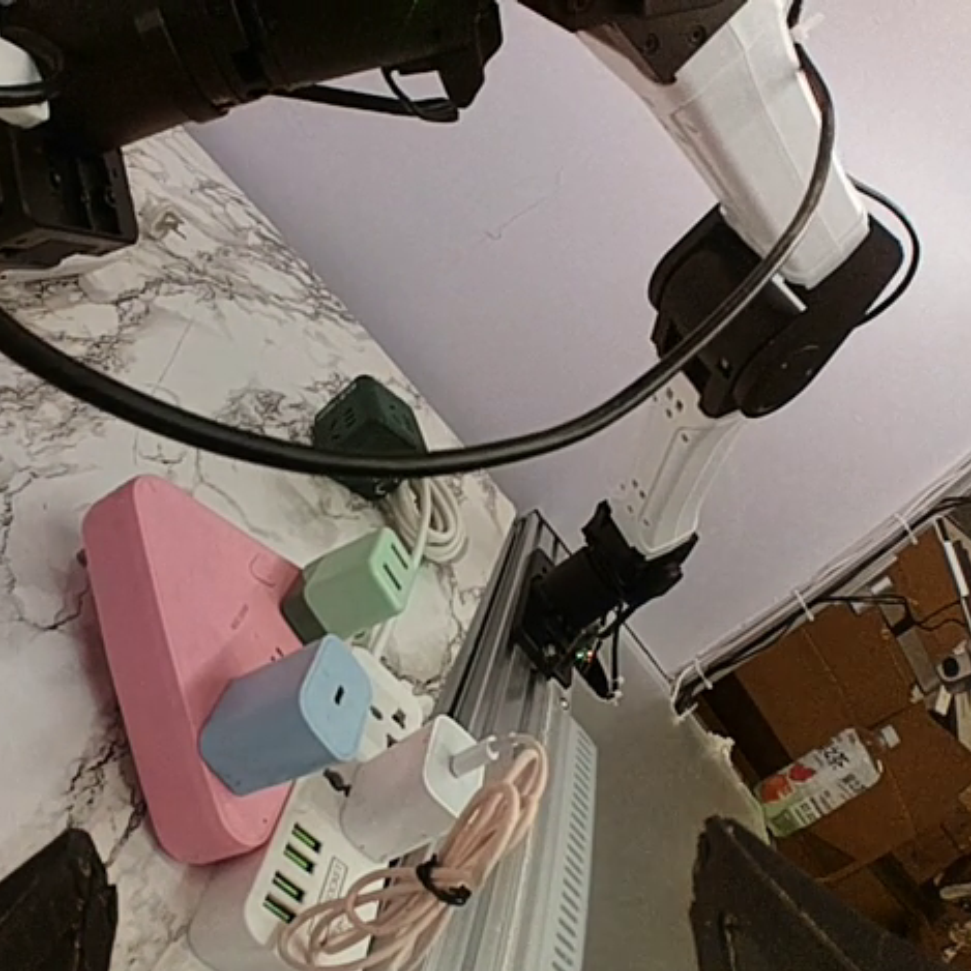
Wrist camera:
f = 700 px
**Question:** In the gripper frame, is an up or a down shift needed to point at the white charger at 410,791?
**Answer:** Down

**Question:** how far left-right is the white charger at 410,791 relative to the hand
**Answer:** Right: 0.4 centimetres

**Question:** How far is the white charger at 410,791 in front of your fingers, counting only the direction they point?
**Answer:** 9.9 centimetres

